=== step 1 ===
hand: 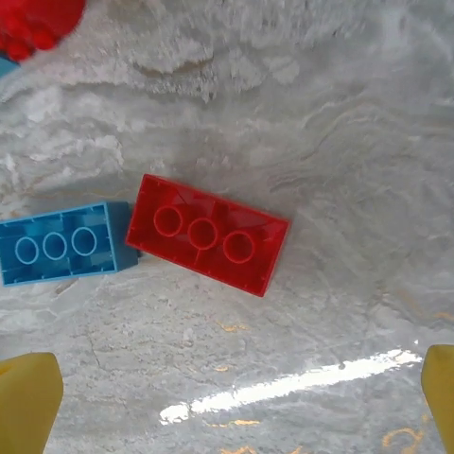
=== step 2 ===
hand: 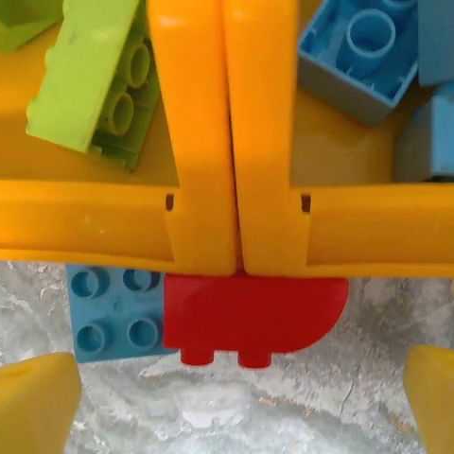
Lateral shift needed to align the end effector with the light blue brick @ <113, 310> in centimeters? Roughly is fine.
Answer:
Left: 4 centimetres
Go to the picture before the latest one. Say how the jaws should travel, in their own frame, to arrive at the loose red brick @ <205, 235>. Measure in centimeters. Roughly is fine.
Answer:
Left: 1 centimetre, up: 0 centimetres, forward: 7 centimetres
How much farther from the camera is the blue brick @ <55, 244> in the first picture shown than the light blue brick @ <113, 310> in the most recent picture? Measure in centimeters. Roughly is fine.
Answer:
6 centimetres
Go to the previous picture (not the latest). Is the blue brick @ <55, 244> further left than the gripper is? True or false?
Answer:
True
